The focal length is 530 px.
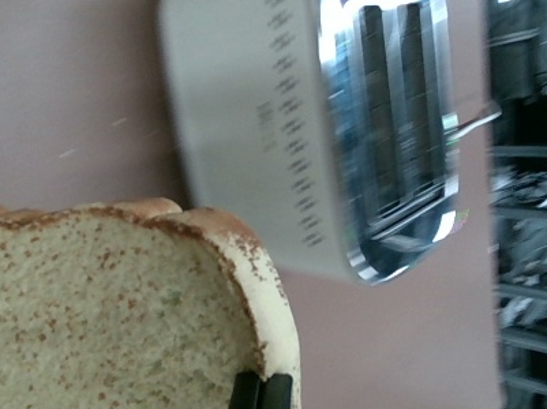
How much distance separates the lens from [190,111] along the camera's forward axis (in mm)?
414

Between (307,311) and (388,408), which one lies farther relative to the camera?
(388,408)

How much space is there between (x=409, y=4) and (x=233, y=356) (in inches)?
11.83

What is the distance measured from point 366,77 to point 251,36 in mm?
79

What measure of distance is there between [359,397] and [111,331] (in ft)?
1.806

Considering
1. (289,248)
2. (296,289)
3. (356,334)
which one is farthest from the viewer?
(356,334)

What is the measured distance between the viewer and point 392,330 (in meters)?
0.712

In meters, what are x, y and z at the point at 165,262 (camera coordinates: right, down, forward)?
(-0.033, 0.018, 0.165)

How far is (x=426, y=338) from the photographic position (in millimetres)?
785

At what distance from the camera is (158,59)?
0.432 meters

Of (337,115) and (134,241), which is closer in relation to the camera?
(134,241)

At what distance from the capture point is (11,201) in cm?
35.8

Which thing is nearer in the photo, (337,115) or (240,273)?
(240,273)

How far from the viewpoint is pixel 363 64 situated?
334 mm

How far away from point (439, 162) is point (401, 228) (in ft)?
0.254

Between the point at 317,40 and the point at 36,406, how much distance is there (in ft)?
0.770

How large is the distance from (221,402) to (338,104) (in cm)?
20.6

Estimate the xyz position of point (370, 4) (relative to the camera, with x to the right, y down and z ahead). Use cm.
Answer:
(6.2, -12.7, 33.4)

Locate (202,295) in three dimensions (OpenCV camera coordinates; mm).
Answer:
(-21, 27, 160)

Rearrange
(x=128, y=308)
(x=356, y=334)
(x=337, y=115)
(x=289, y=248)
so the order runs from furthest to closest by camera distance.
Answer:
(x=356, y=334)
(x=289, y=248)
(x=337, y=115)
(x=128, y=308)

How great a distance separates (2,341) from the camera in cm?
20.7

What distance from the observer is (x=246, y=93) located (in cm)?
36.4

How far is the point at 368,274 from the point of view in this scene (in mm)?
355
